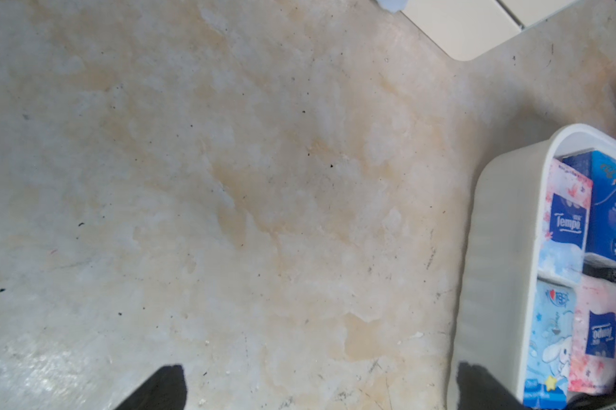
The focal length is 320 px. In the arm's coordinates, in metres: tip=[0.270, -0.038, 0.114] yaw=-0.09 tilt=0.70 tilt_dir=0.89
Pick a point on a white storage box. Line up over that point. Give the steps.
White storage box: at (504, 236)
Going straight down, the gripper lands at: (254, 308)
Offset right in the image ≈ 0.153 m
Offset up in the image ≈ 0.039 m
Image right, in the arm's axes = (cos(yaw), sin(yaw)) = (cos(-0.09), sin(-0.09)) = (0.996, -0.090)
Image up, in the arm's axes = (-sin(yaw), cos(yaw)) = (0.090, 0.996)
Move = offset right × image right + offset up × image up = 0.153 × (0.996, -0.090) + 0.039 × (0.090, 0.996) = (0.156, 0.025) m
New position = tip + move = (0.270, -0.038) + (0.156, 0.025) = (0.426, -0.013) m
Distance to move = √(0.156² + 0.025²) = 0.158 m
Already lined up (within 0.02 m)? 0.158 ≥ 0.02, so no
